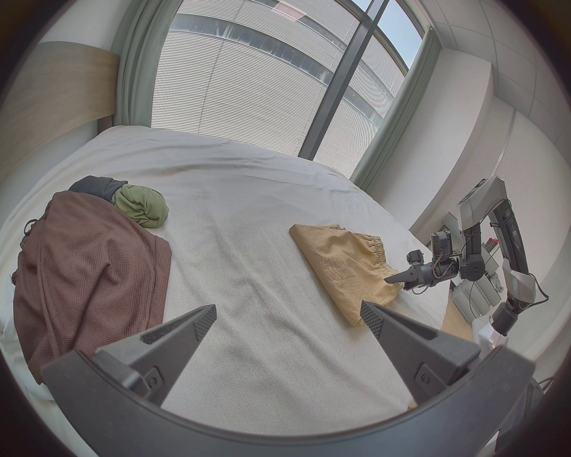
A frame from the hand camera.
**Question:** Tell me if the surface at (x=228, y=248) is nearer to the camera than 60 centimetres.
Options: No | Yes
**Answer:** Yes

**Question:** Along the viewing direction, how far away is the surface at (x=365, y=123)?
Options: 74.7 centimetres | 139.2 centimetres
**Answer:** 139.2 centimetres

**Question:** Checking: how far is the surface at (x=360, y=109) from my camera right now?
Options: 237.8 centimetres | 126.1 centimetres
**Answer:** 126.1 centimetres

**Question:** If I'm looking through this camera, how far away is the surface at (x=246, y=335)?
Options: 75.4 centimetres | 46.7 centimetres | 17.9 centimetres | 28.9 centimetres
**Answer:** 17.9 centimetres

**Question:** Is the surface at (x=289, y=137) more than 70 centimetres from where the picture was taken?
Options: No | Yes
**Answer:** Yes

